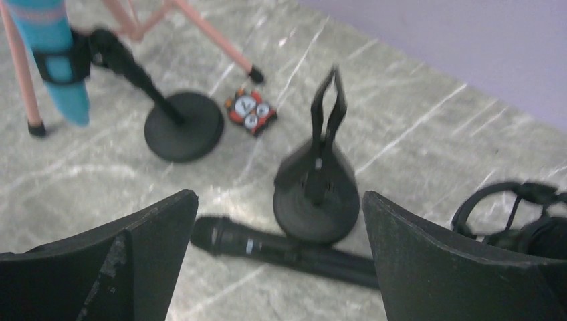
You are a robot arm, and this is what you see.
- true width of the round-base stand located at <184, 142> (millimetres): 114
- the round-base stand located at <184, 142> range from camera (millimetres): 403
